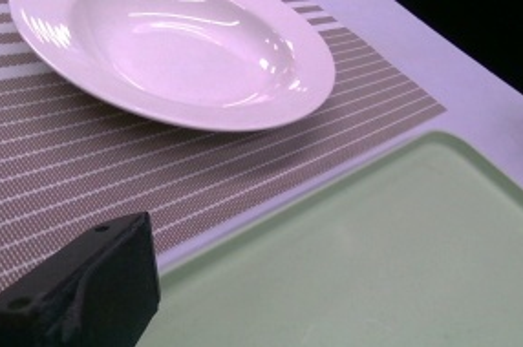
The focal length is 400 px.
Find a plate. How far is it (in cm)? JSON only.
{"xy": [203, 64], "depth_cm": 30.3}
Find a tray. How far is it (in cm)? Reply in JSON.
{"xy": [361, 324], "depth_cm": 21.5}
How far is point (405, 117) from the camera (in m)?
0.371
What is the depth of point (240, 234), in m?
0.212
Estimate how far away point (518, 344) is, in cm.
24.4
